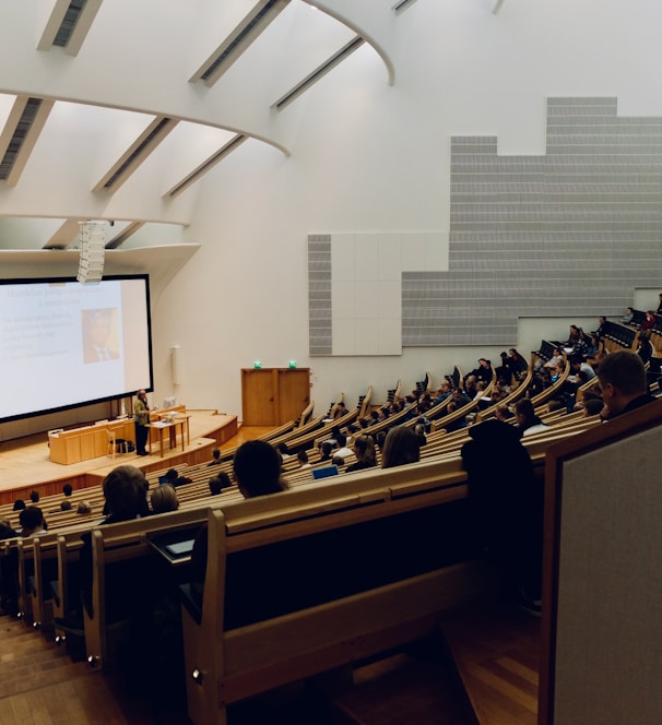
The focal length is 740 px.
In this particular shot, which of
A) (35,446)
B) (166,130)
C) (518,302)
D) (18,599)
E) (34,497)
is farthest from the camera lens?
(518,302)

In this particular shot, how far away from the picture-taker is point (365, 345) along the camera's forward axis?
1444 centimetres

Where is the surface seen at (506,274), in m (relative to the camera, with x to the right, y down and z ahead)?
(3.42, -1.71, 14.36)

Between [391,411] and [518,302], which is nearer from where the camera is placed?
[391,411]

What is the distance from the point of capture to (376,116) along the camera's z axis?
1384cm

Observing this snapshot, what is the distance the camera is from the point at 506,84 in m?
13.8

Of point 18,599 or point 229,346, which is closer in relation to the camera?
point 18,599

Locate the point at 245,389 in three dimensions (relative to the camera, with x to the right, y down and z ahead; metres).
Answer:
(-1.69, 0.53, 14.55)

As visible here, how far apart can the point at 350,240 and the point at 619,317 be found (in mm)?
5453

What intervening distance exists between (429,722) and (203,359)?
12781mm

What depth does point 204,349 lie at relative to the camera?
1461 cm

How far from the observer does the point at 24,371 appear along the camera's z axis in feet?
38.5

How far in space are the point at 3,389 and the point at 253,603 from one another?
10365 mm

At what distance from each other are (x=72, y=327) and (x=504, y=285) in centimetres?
803

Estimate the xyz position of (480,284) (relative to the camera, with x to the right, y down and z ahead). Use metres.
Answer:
(2.92, -1.53, 14.41)

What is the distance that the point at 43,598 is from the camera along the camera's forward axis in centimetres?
432

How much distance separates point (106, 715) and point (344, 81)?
511 inches

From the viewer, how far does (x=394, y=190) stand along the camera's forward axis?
14.1m

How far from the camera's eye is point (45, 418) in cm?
1298

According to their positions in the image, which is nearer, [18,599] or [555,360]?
[18,599]

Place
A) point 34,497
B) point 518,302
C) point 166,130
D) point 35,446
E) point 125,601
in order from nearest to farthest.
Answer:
point 125,601 → point 34,497 → point 166,130 → point 35,446 → point 518,302

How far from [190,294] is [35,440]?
404 cm

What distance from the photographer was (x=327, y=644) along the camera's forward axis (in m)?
2.40
